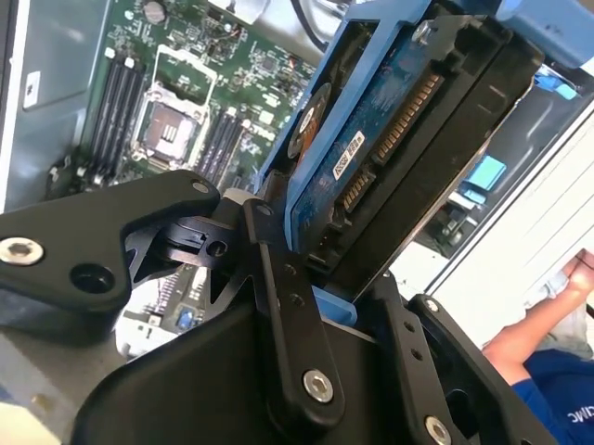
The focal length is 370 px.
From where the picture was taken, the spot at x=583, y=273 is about 34.6 in away.
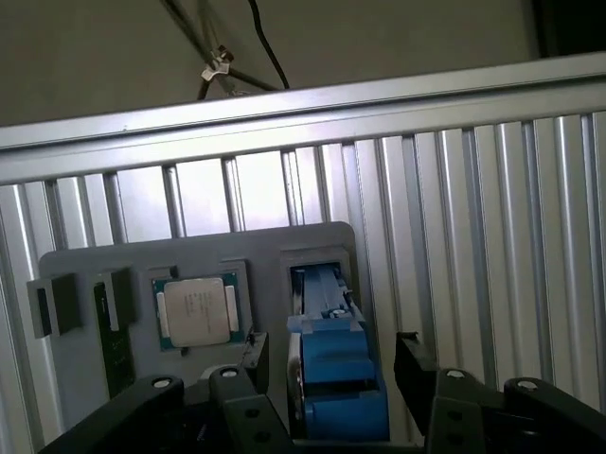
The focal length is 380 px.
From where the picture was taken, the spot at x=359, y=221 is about 9.8 in away.
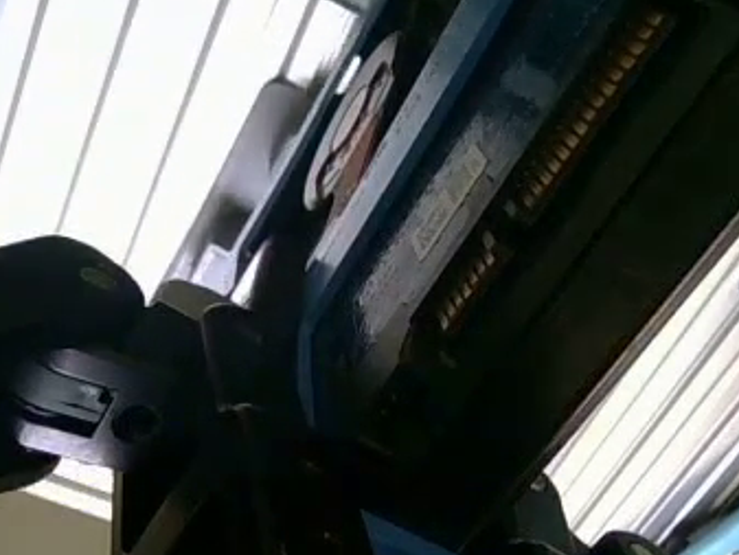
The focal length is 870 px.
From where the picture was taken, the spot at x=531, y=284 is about 3.9 in away.
